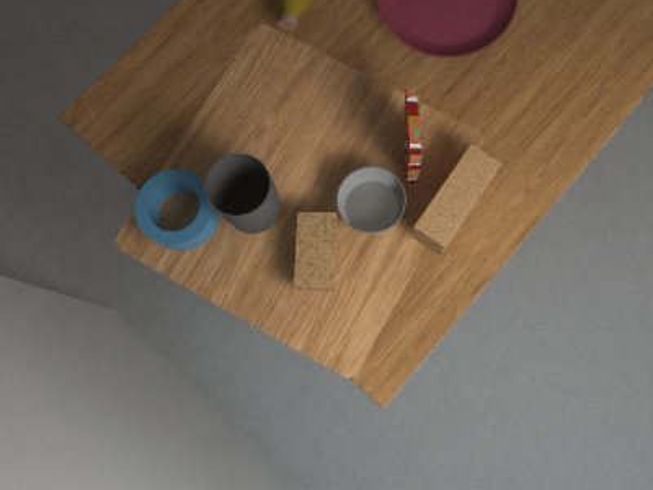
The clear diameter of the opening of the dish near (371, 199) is 9.9 centimetres.
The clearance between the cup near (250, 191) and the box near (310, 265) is 3.2 centimetres.
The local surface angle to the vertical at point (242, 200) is 89°.
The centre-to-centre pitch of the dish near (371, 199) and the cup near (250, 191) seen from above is 18.3 centimetres.
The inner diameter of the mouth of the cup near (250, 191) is 8.8 centimetres.
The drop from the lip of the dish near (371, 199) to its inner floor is 3.7 centimetres.
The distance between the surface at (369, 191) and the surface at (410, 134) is 14.8 centimetres.
